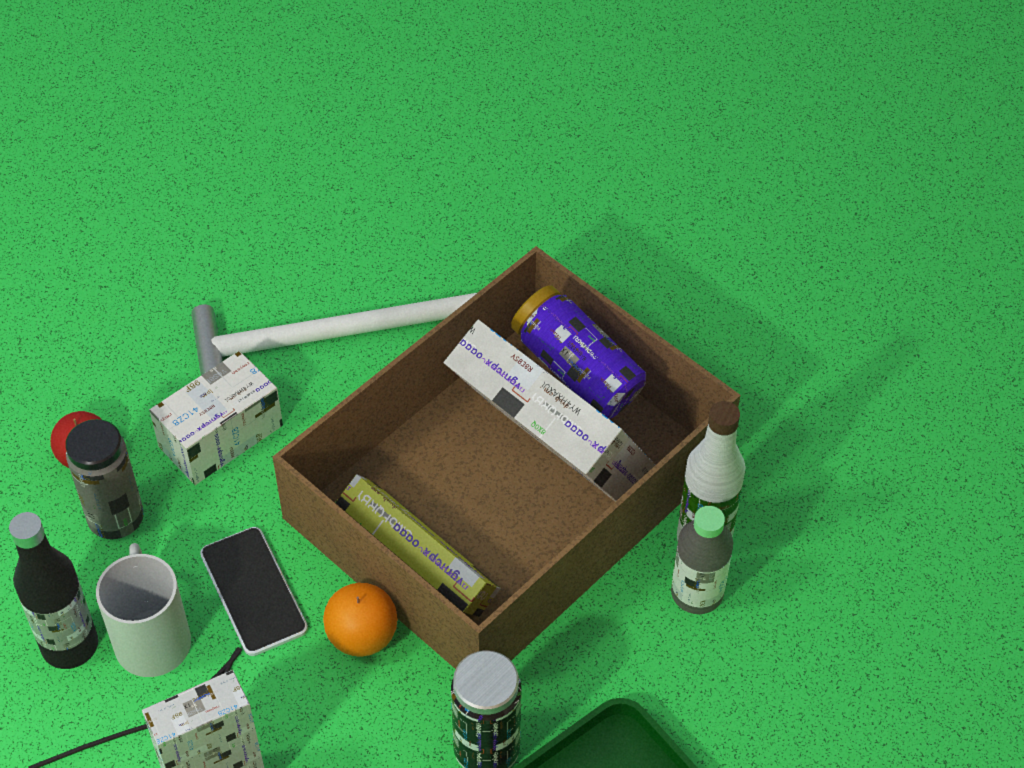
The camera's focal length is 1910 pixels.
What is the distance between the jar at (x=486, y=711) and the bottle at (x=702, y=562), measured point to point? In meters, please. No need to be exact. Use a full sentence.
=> The jar at (x=486, y=711) and the bottle at (x=702, y=562) are 0.3 m apart.
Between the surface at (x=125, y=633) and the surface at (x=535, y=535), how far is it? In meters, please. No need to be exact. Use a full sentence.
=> The surface at (x=535, y=535) and the surface at (x=125, y=633) sit about 0.5 m from each other.
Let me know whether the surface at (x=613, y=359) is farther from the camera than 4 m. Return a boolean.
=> False
